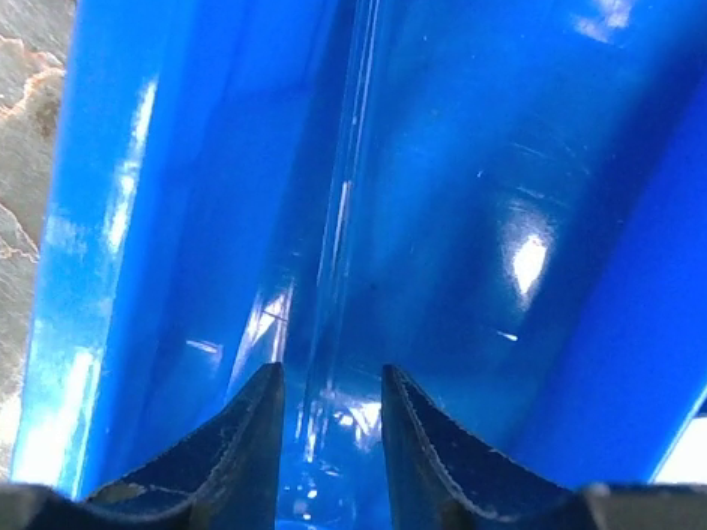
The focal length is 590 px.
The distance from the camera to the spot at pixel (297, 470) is 0.170 m.
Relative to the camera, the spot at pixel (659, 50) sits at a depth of 0.128 m.
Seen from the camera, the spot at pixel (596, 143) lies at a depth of 0.135 m.
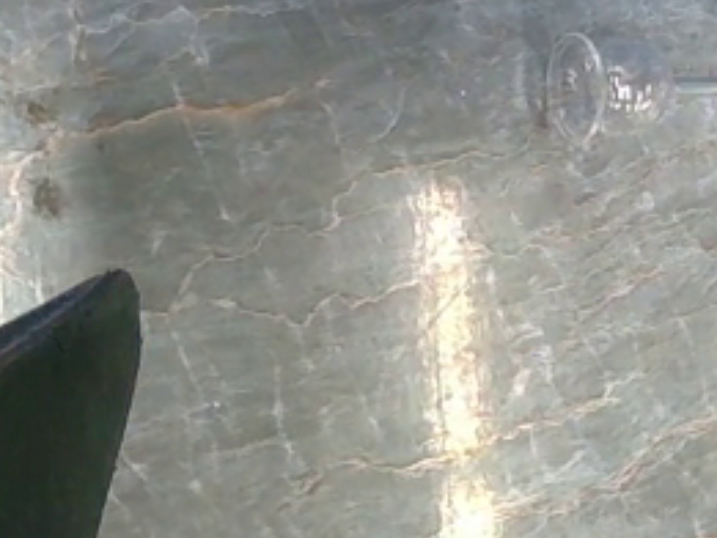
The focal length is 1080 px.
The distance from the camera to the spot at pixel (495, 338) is 0.347 m.
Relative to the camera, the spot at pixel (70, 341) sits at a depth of 0.128 m.
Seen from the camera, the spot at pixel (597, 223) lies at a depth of 0.350 m.
